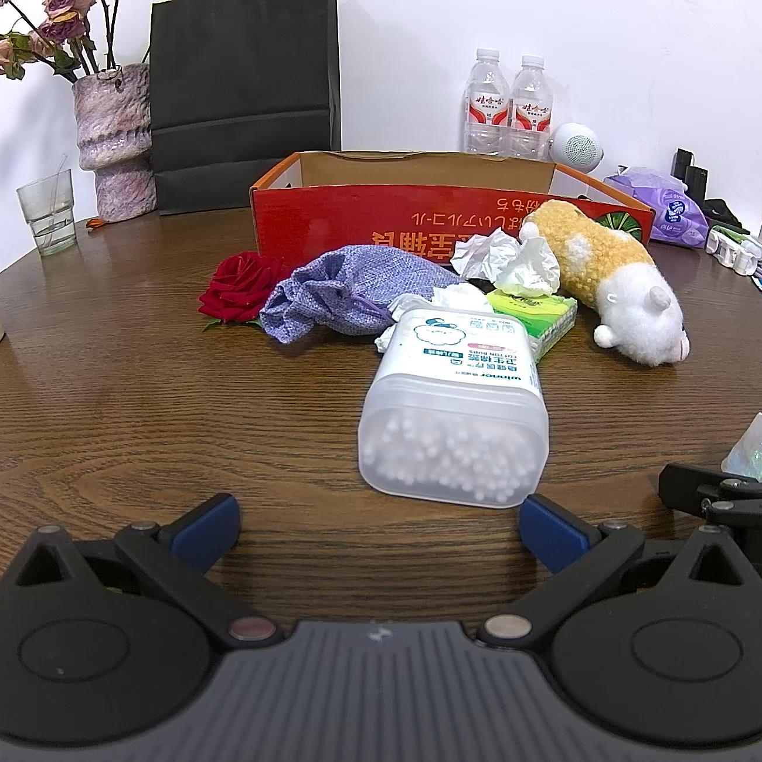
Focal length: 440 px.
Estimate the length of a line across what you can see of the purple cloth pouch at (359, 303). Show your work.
Physical size ≈ 5.0 cm
Edge pixels: (355, 245), (362, 336)
Apparent size = √((362 - 355)² + (336 - 245)²) = 91 px
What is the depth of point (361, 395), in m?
0.207
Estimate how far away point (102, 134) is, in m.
0.424
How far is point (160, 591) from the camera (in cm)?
6.8
